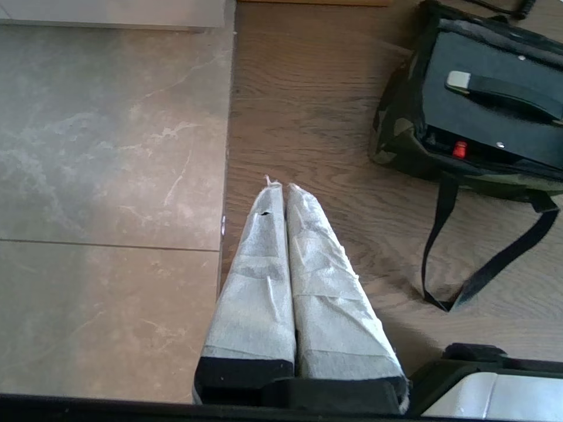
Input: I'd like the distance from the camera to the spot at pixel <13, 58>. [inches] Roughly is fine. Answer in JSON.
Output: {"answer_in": 27}
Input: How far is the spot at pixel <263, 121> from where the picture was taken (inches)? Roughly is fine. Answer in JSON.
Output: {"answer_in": 28}
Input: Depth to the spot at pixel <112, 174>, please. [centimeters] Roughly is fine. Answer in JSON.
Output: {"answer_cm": 66}
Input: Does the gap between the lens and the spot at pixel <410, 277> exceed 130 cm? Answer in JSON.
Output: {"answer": false}
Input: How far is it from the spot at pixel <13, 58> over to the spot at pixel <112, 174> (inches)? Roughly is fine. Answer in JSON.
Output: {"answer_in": 12}
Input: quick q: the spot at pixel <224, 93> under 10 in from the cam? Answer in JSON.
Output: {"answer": false}
